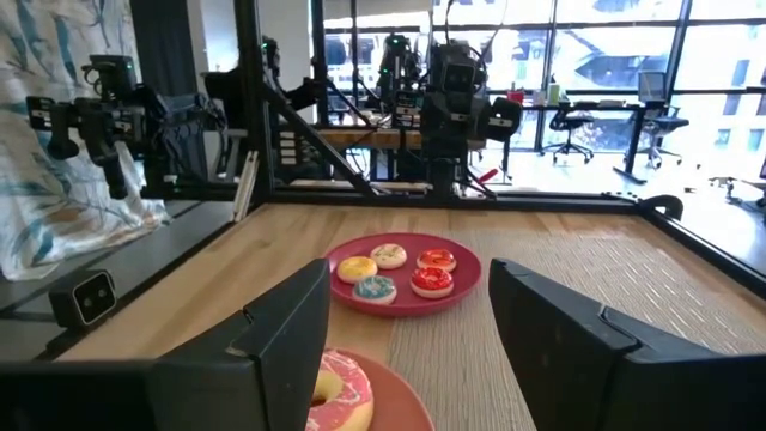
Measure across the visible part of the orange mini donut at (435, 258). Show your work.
Actual span: about 4.7 cm
Edges: (418, 256), (455, 261)
Apparent span = sqrt((455 - 418)^2 + (261 - 256)^2) = 37 px
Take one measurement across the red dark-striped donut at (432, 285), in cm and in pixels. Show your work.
Actual span: about 4.8 cm
Edges: (411, 283), (453, 283)
Apparent span = 453 - 411 = 42 px
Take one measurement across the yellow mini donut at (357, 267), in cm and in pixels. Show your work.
Actual span: about 4.7 cm
Edges: (339, 275), (374, 261)
Apparent span = sqrt((374 - 339)^2 + (275 - 261)^2) = 38 px
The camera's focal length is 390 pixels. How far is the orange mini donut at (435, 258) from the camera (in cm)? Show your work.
Distance from the camera = focal length * actual span / apparent span = 390 * 4.7 / 37 = 49.5 cm
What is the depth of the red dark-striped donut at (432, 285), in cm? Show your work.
Distance from the camera = focal length * actual span / apparent span = 390 * 4.8 / 42 = 44.6 cm
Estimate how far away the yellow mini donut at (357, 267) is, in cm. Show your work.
Distance from the camera = focal length * actual span / apparent span = 390 * 4.7 / 38 = 48.2 cm
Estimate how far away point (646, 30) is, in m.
3.90
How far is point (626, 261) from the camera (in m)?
0.53
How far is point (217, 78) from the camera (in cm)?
79.8
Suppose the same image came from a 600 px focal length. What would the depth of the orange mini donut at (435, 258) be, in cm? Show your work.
Distance from the camera = focal length * actual span / apparent span = 600 * 4.7 / 37 = 76.2 cm
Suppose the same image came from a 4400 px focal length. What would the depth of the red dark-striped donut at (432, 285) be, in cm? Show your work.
Distance from the camera = focal length * actual span / apparent span = 4400 * 4.8 / 42 = 502.9 cm
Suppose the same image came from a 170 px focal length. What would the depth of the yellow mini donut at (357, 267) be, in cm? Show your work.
Distance from the camera = focal length * actual span / apparent span = 170 * 4.7 / 38 = 21.0 cm
